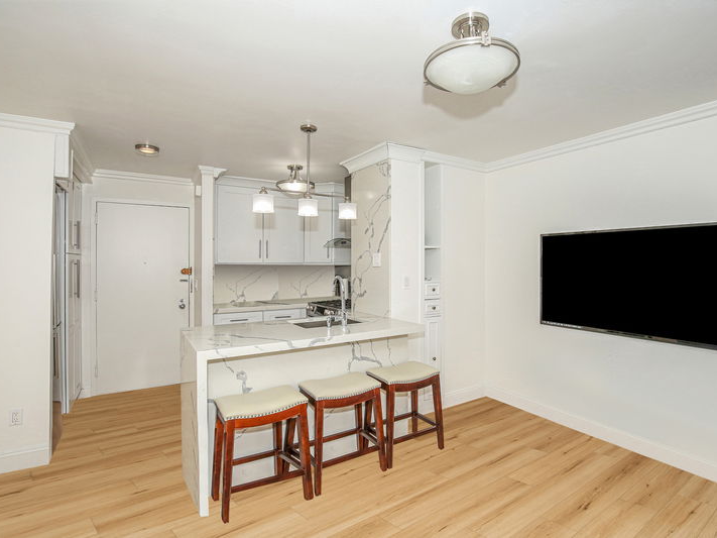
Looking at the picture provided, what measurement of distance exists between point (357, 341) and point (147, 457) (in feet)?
5.73

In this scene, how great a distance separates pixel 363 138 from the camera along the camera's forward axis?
3290 millimetres

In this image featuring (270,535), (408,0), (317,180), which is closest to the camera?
(408,0)

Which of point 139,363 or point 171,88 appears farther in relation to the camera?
point 139,363

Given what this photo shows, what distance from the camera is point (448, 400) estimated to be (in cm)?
388

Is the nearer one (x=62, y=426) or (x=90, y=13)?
(x=90, y=13)

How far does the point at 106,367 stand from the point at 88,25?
376 cm

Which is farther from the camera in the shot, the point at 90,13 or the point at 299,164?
the point at 299,164

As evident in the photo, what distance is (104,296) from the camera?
14.6 ft

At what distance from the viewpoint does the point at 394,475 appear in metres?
2.66

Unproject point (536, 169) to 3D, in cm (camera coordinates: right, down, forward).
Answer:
(164, -91, 362)

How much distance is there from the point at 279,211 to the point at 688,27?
4.11 m

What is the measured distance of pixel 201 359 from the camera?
7.37 ft

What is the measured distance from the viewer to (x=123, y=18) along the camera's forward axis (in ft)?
5.69

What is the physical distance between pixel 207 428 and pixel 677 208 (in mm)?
3354

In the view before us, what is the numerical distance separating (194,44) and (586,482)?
3349 mm

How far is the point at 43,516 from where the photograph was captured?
2.34 meters

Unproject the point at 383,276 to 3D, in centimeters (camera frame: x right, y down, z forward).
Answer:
(23, 6, 362)

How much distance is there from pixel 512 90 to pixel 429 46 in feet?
2.38

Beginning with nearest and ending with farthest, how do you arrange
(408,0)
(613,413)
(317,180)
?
(408,0), (613,413), (317,180)

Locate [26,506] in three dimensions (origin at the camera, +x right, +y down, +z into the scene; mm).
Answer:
(-1933, 1385, 2442)

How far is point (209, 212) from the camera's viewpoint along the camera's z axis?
4.24 meters

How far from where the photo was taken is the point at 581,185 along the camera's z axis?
10.7 ft
